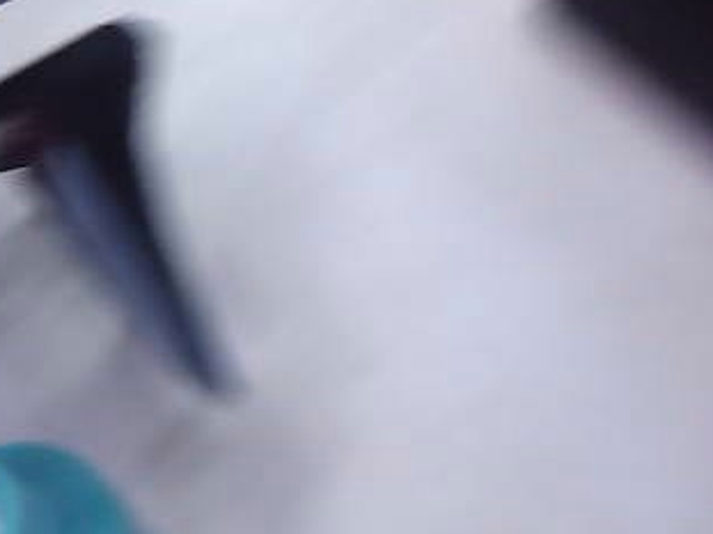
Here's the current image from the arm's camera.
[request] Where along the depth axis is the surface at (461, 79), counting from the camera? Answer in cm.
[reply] 31.3 centimetres
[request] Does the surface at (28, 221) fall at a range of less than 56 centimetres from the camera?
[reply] yes
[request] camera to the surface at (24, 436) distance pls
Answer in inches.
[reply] 10.7 inches
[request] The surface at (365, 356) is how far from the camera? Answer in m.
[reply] 0.273 metres
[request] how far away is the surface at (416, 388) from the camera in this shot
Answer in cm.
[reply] 26.8 centimetres
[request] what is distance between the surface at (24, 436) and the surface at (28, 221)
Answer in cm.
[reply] 6.9 centimetres
